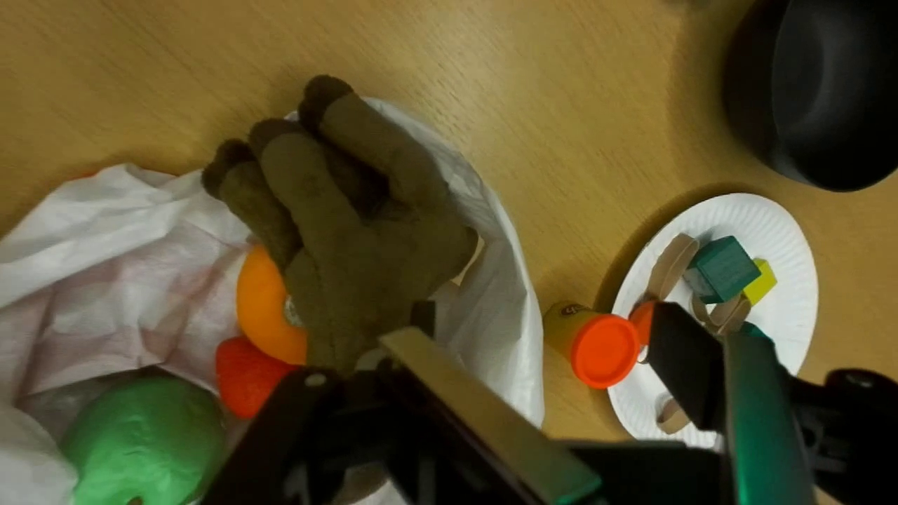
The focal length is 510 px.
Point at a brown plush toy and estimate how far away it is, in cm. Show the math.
Position in the image: (334, 188)
Opposite edges: (277, 264), (429, 154)
Apparent size = √((429 - 277)² + (264 - 154)²) = 188 px
Physical size ≈ 8.3 cm
Distance from the camera = focal length × physical size / apparent size = 510 × 8.3 / 188 = 22.5 cm
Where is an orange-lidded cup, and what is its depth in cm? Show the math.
Position in the image: (593, 337)
Opposite edges: (577, 377), (597, 313)
Apparent size = √((597 - 577)² + (377 - 313)²) = 67 px
Physical size ≈ 4.5 cm
Distance from the camera = focal length × physical size / apparent size = 510 × 4.5 / 67 = 34.3 cm
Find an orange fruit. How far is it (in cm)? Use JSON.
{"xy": [278, 339], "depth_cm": 25.9}
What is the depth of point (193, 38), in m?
0.264
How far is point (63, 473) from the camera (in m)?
0.223
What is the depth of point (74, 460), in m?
0.229
